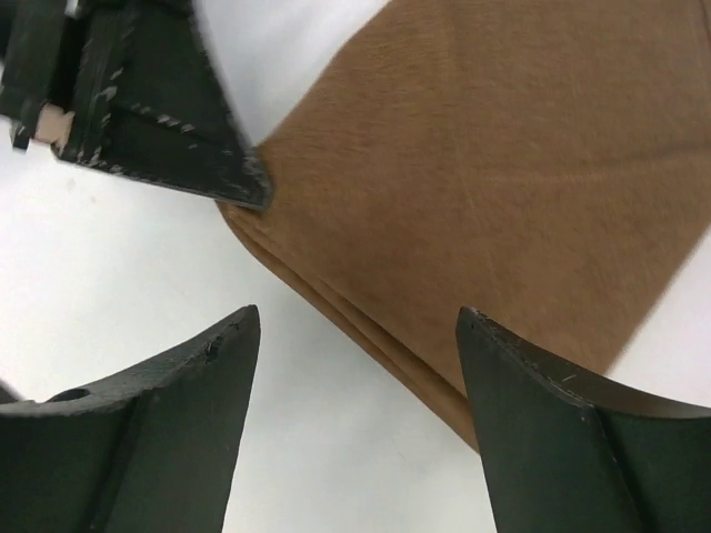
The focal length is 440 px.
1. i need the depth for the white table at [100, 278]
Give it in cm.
About 22.7 centimeters.
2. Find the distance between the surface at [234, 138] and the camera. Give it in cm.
About 19.5 centimeters.
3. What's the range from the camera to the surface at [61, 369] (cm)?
About 21.8 centimeters.
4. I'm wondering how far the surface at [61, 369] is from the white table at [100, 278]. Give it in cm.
About 4.9 centimeters.
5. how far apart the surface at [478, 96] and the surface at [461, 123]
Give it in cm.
About 2.1 centimeters.
